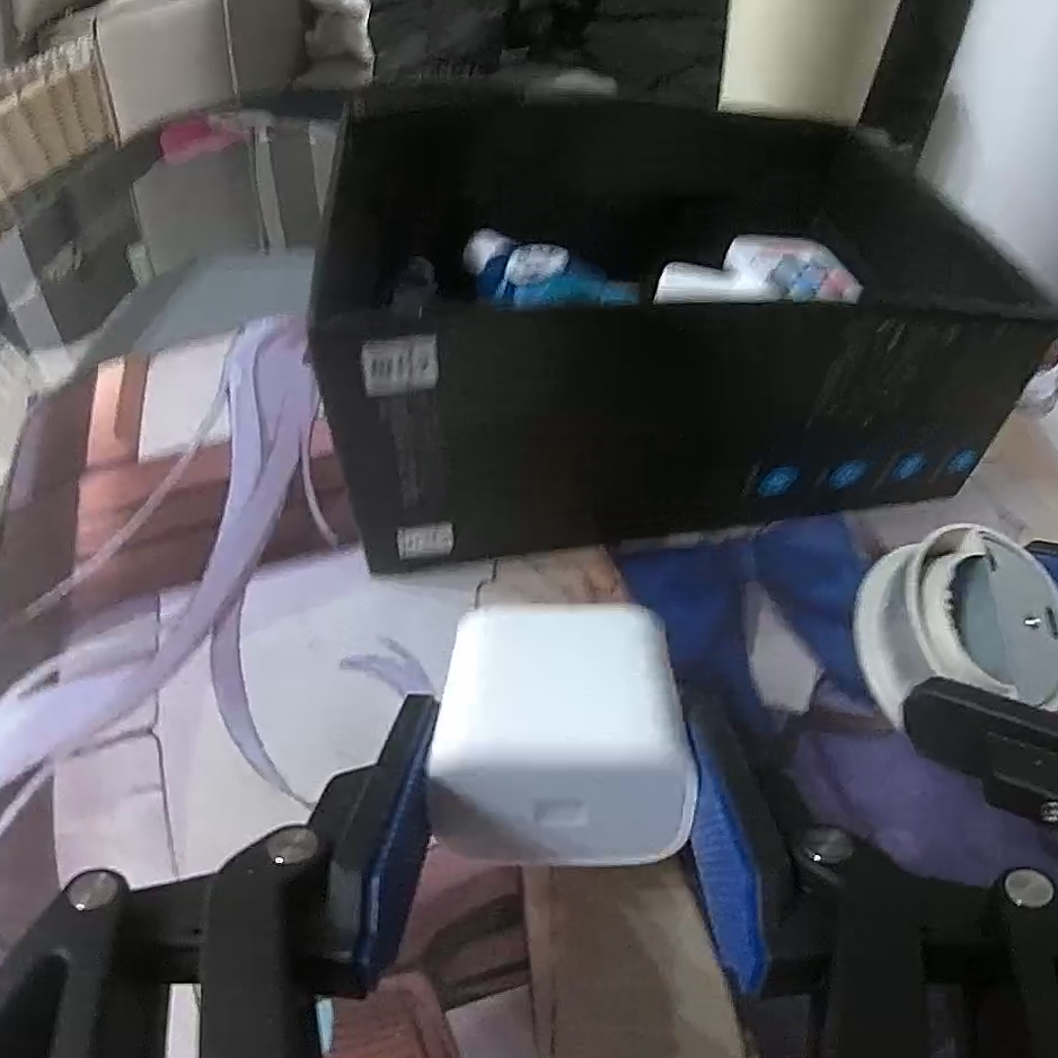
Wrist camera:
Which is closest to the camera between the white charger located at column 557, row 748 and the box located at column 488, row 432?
The white charger.
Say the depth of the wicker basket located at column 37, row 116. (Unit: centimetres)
59.7 centimetres.
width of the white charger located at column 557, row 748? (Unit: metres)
0.039 metres.
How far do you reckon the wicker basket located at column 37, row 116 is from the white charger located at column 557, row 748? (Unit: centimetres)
104.5 centimetres.
